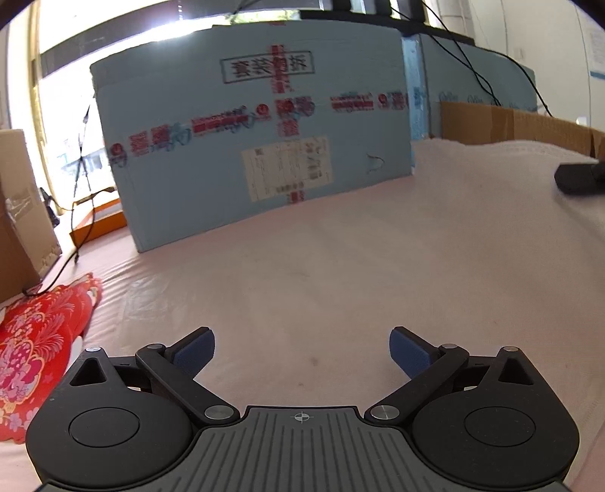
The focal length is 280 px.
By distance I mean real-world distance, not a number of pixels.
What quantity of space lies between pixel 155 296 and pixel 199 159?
18.6cm

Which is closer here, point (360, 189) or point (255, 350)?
point (255, 350)

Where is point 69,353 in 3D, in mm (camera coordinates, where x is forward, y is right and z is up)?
(181, -214, -83)

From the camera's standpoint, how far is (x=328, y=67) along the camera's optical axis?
34.0 centimetres

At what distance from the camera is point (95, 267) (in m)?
0.341

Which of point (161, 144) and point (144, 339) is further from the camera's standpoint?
point (161, 144)

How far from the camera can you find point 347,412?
0.062m

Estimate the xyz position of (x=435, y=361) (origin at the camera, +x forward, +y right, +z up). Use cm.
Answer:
(9.1, 4.8, -3.6)

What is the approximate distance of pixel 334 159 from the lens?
40.9 centimetres

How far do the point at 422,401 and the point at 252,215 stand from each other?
36.3 centimetres

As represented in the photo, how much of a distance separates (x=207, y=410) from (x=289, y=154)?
0.371 metres

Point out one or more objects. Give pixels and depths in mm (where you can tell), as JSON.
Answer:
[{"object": "pale textured sheet", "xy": [503, 170]}, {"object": "red floral cloth", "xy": [38, 341]}, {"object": "pink table cover", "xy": [303, 273], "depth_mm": 257}, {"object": "large light-blue board", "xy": [257, 151], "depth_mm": 361}]

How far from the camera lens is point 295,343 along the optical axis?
0.184m

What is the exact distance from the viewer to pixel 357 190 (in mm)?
432

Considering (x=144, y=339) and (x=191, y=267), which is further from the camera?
(x=191, y=267)

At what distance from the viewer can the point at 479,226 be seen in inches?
11.42

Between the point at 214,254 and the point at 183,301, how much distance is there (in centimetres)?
8.3

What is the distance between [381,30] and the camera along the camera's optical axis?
33.2 centimetres
